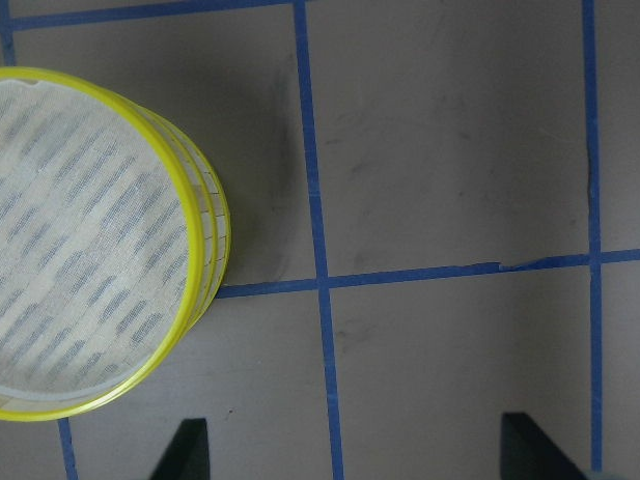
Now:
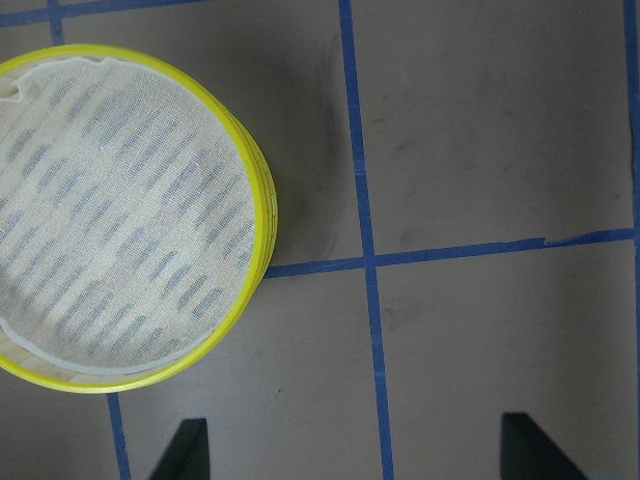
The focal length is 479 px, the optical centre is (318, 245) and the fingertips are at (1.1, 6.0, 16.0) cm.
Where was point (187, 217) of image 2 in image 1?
[126, 241]
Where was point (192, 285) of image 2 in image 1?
[131, 310]
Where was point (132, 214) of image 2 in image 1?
[70, 237]
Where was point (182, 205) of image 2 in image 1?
[121, 230]
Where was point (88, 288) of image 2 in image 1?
[26, 312]
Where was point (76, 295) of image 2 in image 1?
[13, 319]
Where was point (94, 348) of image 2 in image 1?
[31, 373]
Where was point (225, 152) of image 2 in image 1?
[164, 177]
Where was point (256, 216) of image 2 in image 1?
[190, 244]
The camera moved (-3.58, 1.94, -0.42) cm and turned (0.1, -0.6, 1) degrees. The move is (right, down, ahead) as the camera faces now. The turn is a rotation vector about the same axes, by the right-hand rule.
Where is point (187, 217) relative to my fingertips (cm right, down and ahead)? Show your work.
Match in image 1: (126, 241)
Lens distortion: small
Corrected for the turn = (126, 241) rotated by (-0.1, 0.6, -1) degrees = (132, 245)
Shift in x = 132 − 187 = -55 px
Pixels from centre = 132 − 318 = -186 px
Depth = (focal length × move right − pixels from centre × move ahead) ÷ shift = (479 × (-3.58) − (-186) × (-0.42)) ÷ (-55) = (-1714.82 − 78.12) ÷ (-55) = -1792.94 ÷ (-55) = 32.6 cm
Right of the camera = (x − centre x) × depth ÷ focal length = (187 − 318) × 32.6 ÷ 479 = -8.9 cm
Down from the camera = (y − centre y) × depth ÷ focal length = (217 − 245) × 32.6 ÷ 479 = -1.9 cm
Offset = (right, down, depth) − fingertips = (-8.9, -1.9, 32.6) − (1.1, 6.0, 16.0) = (-10.0, -7.9, 16.6) cm
Between the fingers? no
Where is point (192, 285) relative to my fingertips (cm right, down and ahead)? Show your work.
Match in image 1: (131, 310)
Lens distortion: small
Corrected for the turn = (131, 310) rotated by (-0.1, 0.6, -1) degrees = (138, 314)
Shift in x = 138 − 192 = -54 px
Pixels from centre = 138 − 318 = -180 px
Depth = (focal length × move right − pixels from centre × move ahead) ÷ shift = (479 × (-3.58) − (-180) × (-0.42)) ÷ (-54) = (-1714.82 − 75.6) ÷ (-54) = -1790.42 ÷ (-54) = 33.2 cm
Right of the camera = (x − centre x) × depth ÷ focal length = (192 − 318) × 33.2 ÷ 479 = -8.7 cm
Down from the camera = (y − centre y) × depth ÷ focal length = (285 − 245) × 33.2 ÷ 479 = 2.8 cm
Offset = (right, down, depth) − fingertips = (-8.7, 2.8, 33.2) − (1.1, 6.0, 16.0) = (-9.8, -3.2, 17.2) cm
Between the fingers? no
